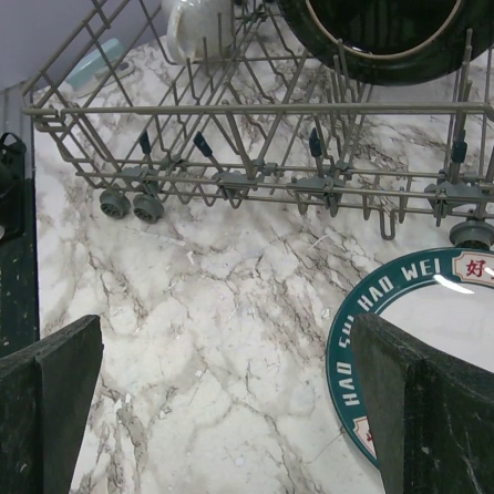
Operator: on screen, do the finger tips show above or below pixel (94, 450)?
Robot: The finger tips appear above pixel (94, 450) in the 2D image.
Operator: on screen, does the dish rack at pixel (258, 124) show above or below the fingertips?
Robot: The dish rack at pixel (258, 124) appears above the fingertips in the image.
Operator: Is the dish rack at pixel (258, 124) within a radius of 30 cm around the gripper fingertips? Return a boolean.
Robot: false
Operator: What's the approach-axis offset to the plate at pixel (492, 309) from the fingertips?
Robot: Looks like 0.112 m.
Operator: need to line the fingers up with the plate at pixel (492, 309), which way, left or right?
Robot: The answer is right.
